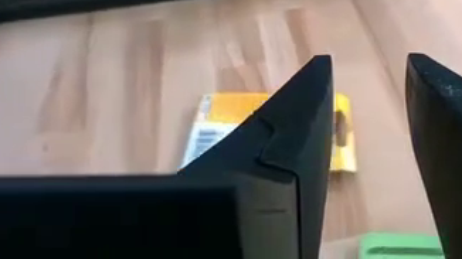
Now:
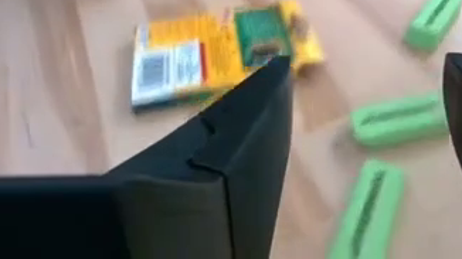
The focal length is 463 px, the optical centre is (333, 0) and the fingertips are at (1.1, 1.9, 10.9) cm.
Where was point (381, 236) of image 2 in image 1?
out of view
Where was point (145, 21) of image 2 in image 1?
[212, 88]
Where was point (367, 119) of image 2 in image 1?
[377, 249]
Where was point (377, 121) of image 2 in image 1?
[386, 253]
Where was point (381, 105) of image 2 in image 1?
[394, 238]
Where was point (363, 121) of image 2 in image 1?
[373, 249]
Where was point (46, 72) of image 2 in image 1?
[125, 120]
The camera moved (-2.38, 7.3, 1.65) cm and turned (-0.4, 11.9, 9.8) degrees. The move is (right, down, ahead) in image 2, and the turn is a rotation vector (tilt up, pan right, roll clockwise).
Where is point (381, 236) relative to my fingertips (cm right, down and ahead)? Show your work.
Same point in image 1: out of view, so can't triangulate
Estimated depth ≈ 19.4 cm
Right of the camera = (x - centre x) × depth / focal length = (381 - 333) × 19.4 / 463 = 2.0 cm
Down from the camera = (y - centre y) × depth / focal length = (236 - 0) × 19.4 / 463 = 9.9 cm
From the fingertips = (right, down, depth) - fingertips = (2.0, 9.9, 19.4) - (1.1, 1.9, 10.9) = (0.9, 8.0, 8.5) cm
Would closing now pinch that exact spot? no
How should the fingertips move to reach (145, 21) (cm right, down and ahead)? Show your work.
Same point in image 1: (212, 88)
Lens distortion: small
Corrected for the turn = (212, 88) rotated by (0.4, -11.9, -9.8) degrees = (121, 121)
Shift in y = 121 - 21 = 100 px
Pixels from centre = 121 - 0 = 121 px
Depth = (focal length × move down - pixels from centre × move ahead) / shift = (463 × 7.3 - 121 × 1.65) / 100 = (3379.9 - 199.65) / 100 = 3180.25 / 100 = 31.8 cm
Right of the camera = (x - centre x) × depth / focal length = (145 - 333) × 31.8 / 463 = -12.9 cm
Down from the camera = (y - centre y) × depth / focal length = (21 - 0) × 31.8 / 463 = 1.4 cm
From the fingertips = (right, down, depth) - fingertips = (-12.9, 1.4, 31.8) - (1.1, 1.9, 10.9) = (-14.0, -0.5, 20.9) cm
Would closing now pinch that exact spot? no
